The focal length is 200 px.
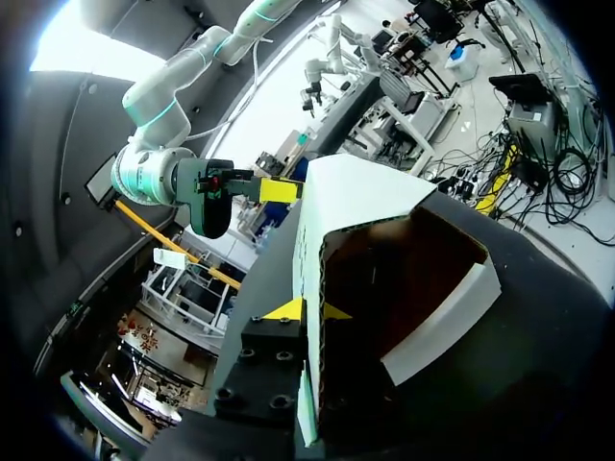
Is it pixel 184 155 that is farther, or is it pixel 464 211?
pixel 184 155

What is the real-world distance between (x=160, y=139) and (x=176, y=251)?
90.3 centimetres

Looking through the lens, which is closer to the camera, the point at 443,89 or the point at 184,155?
the point at 184,155

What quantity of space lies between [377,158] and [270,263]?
1.97 m

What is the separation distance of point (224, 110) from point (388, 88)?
12.835ft

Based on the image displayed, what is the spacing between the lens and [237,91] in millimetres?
3712

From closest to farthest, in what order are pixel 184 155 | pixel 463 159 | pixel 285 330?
pixel 285 330, pixel 184 155, pixel 463 159

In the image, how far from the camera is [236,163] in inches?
183.90

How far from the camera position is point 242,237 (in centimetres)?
482.0

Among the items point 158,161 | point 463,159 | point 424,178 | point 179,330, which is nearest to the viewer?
point 158,161

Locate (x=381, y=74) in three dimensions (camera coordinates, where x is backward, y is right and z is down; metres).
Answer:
(-1.340, 0.643, -1.336)

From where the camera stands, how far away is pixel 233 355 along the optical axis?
1.234ft

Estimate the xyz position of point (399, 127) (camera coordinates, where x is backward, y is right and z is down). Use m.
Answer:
(-1.482, 0.777, -0.849)

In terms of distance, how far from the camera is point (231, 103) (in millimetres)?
3817

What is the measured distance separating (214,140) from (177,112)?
4.75 m

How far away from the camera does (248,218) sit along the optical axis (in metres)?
4.75

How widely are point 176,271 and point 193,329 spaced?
1.06 metres

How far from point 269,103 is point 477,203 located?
185.65 inches

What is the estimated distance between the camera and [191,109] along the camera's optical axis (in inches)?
139.92

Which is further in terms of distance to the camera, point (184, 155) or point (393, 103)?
point (393, 103)

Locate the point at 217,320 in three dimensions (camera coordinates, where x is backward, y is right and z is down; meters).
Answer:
(-2.669, -1.414, 1.466)

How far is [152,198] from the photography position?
0.852 feet

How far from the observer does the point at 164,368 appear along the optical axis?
7.098 ft
